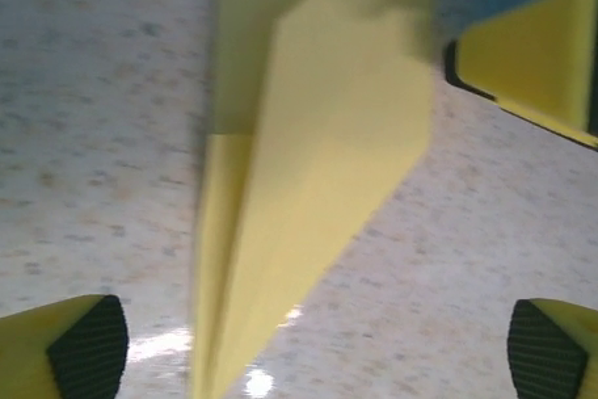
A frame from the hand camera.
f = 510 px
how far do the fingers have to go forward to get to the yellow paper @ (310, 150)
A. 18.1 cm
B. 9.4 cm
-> B
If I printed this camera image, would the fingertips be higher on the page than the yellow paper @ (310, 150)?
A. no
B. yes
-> A
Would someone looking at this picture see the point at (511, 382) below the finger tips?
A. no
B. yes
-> B
